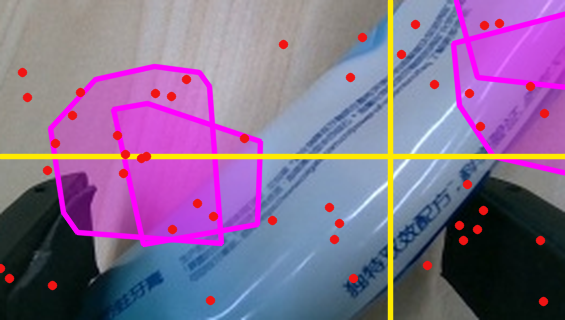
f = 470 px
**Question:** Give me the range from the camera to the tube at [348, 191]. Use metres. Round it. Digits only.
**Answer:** 0.08

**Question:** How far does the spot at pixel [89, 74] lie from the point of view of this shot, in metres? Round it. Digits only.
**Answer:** 0.12

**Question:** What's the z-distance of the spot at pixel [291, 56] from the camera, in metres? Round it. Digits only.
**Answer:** 0.13

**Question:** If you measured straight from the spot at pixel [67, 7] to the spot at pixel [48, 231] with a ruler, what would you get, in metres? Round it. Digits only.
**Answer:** 0.08

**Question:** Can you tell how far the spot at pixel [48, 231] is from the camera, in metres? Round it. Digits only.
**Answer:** 0.07

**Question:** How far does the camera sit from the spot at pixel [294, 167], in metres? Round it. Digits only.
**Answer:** 0.08

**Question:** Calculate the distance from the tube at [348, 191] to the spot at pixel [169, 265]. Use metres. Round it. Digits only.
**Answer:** 0.03

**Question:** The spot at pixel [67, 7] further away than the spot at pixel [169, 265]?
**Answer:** Yep.

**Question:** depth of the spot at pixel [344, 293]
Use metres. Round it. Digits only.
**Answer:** 0.08

